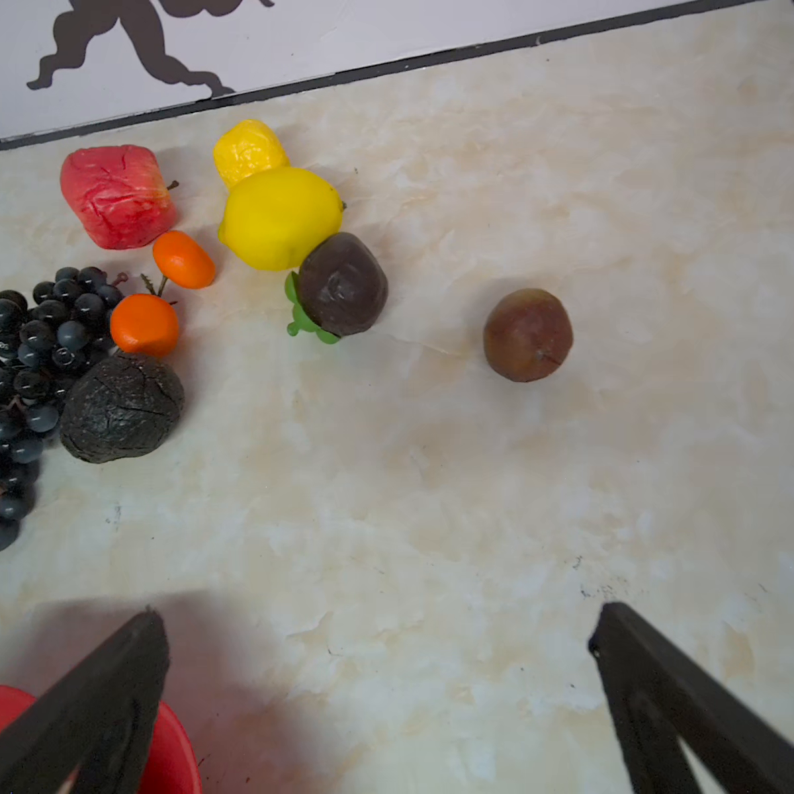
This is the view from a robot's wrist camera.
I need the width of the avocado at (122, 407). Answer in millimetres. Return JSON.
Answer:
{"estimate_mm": 76}
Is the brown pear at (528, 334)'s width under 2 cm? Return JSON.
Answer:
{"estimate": false}
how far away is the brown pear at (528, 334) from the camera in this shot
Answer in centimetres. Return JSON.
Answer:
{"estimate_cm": 24.7}
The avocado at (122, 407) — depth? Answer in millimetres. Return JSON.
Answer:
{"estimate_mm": 258}
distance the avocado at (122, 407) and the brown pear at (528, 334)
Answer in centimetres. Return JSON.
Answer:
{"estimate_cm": 23.5}
